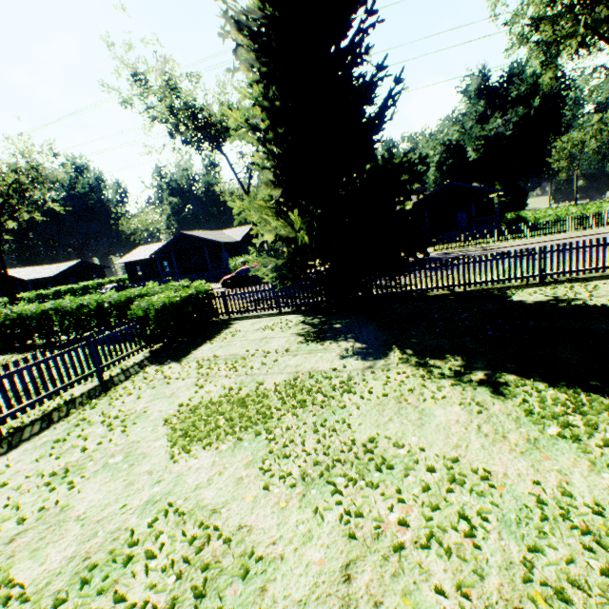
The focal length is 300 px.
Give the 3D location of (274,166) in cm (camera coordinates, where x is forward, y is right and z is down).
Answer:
(995, -98, -453)

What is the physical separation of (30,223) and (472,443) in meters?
101

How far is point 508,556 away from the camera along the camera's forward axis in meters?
2.57

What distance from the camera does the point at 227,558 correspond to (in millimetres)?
2965

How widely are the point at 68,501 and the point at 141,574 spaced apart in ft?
6.06

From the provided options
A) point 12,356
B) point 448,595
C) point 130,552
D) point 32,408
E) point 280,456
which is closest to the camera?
point 448,595

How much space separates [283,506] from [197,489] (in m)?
1.24

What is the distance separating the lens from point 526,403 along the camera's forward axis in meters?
4.48

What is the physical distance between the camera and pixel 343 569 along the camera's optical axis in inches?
106

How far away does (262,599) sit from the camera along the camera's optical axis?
2.57 meters

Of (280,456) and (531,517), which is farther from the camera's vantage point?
(280,456)

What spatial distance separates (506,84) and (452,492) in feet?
195

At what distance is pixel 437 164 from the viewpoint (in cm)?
4975

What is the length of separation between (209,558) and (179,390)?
14.9ft

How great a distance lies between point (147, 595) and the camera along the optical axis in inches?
108

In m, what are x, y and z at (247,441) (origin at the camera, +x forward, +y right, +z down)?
(4.74, -0.88, 2.13)

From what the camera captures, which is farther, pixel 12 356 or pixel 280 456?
pixel 12 356

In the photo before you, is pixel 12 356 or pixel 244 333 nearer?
pixel 244 333

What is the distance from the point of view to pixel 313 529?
311 cm

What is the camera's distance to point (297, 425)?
491 centimetres

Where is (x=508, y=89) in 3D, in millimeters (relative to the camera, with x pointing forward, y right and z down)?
(44531, 29850, -31381)

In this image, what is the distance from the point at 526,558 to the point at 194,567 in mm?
2943

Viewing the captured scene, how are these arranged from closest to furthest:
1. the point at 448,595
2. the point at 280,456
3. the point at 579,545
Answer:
the point at 448,595, the point at 579,545, the point at 280,456
